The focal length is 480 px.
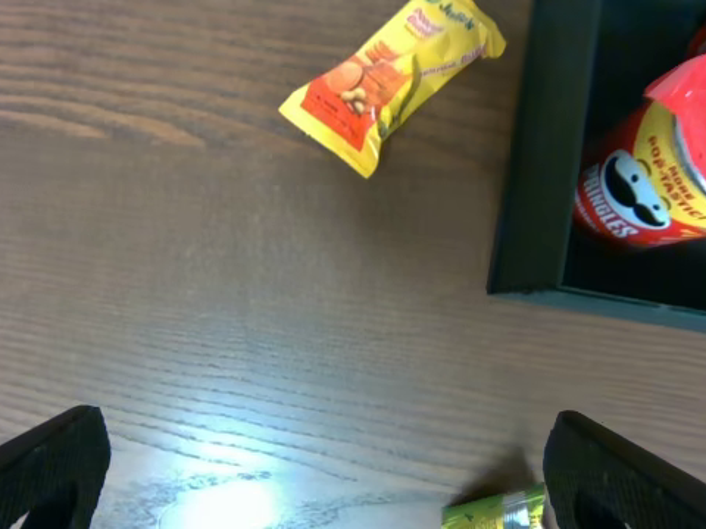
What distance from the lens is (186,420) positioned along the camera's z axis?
0.865 feet

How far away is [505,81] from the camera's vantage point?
0.929 ft

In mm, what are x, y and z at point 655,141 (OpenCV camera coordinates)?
(119, -48, 195)

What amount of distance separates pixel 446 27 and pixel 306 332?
7.12 inches

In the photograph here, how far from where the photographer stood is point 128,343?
267 mm

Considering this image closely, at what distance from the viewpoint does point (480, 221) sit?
276mm

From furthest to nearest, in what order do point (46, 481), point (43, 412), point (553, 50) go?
point (43, 412)
point (553, 50)
point (46, 481)

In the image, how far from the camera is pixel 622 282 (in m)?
0.272

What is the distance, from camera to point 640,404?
0.881ft

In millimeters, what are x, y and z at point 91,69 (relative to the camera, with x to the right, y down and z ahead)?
(-159, -119, 280)

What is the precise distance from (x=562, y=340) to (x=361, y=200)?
136 millimetres

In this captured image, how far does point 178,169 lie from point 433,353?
18.1 centimetres

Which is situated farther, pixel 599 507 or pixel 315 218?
pixel 315 218

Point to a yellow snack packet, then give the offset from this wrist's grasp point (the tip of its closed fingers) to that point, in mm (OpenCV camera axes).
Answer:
[391,74], offset (27, -132, 153)

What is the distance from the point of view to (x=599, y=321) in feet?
0.892

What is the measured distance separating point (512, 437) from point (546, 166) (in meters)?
0.146

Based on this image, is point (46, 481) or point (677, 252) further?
point (677, 252)

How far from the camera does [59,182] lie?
0.898ft
